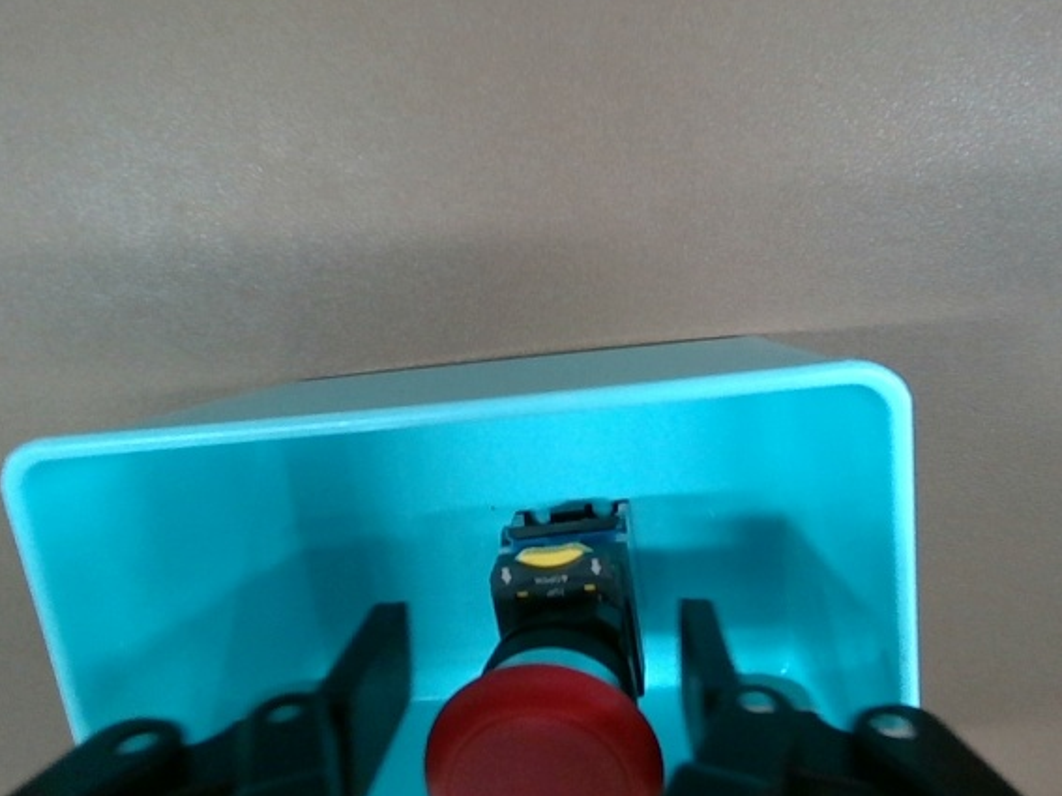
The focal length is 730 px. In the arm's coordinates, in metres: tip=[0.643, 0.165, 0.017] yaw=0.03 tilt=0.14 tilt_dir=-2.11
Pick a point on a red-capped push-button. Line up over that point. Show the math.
Red-capped push-button: at (545, 751)
Going straight down, the gripper lands at: (558, 580)
Offset right in the picture ~ 0.009 m
Offset up in the picture ~ 0.017 m (measured in the arm's xy plane; from this camera angle, the point appears below the landing spot)
Picture right, in the arm's axes = (cos(yaw), sin(yaw)) = (cos(0.03), sin(0.03)) = (1.000, 0.030)
Picture up, in the arm's axes = (-sin(yaw), cos(yaw)) = (-0.030, 1.000)
Move = offset right * picture right + offset up * picture up = 0.009 * (1.000, 0.030) + 0.017 * (-0.030, 1.000) = (0.008, 0.017) m
Target = tip + move = (0.643, 0.165) + (0.008, 0.017) = (0.651, 0.182) m
Length of the move = sqrt(0.008**2 + 0.017**2) = 0.019 m
Lined up before the move (within 0.02 m)? 0.019 < 0.02, so yes
